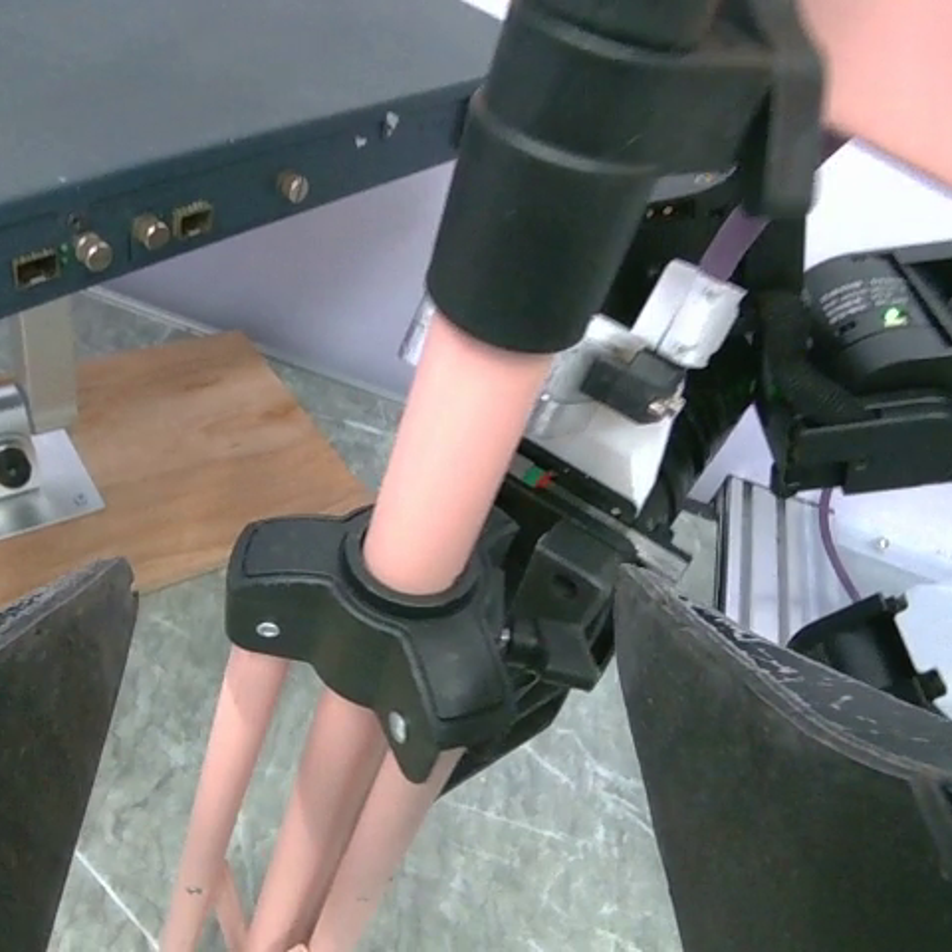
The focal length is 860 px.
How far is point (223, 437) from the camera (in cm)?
62.7
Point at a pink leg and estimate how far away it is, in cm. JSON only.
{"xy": [348, 742], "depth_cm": 18.5}
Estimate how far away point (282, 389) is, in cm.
68.0
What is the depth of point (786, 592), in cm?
64.9
